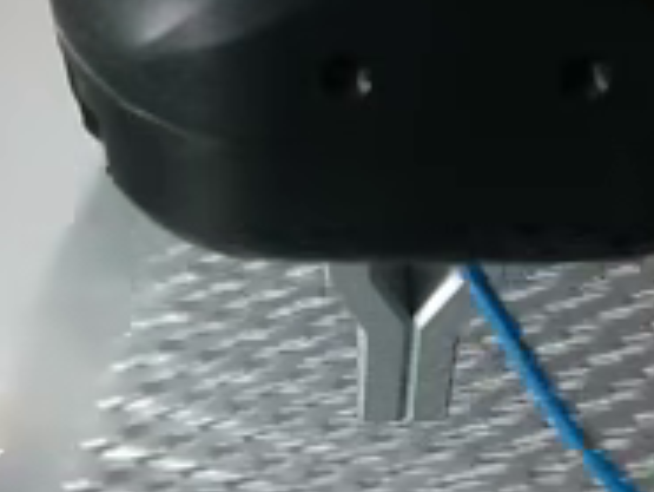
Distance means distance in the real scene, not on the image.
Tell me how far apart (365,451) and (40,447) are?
0.443ft

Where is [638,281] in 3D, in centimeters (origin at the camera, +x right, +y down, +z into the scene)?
(12.0, 1.4, 41.5)

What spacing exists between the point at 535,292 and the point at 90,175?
0.229 meters

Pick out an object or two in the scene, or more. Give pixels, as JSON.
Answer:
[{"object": "blue cable", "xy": [623, 483]}]

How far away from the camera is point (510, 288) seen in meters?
0.426

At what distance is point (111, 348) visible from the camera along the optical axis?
0.451 metres

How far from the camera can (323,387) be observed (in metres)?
0.418

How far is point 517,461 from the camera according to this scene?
0.384m

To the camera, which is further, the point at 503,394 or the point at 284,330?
the point at 284,330

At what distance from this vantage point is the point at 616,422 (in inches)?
15.12

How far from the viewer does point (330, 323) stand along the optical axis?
17.09 inches

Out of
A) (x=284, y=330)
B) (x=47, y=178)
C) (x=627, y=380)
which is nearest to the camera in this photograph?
(x=627, y=380)

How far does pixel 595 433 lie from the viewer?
0.384 metres

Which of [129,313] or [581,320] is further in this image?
[129,313]

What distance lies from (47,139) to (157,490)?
0.218 meters

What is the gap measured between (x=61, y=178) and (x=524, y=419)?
0.263 meters

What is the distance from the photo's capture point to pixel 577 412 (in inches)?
15.32

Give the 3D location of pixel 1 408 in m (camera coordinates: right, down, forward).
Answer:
(-0.136, 0.068, 0.446)
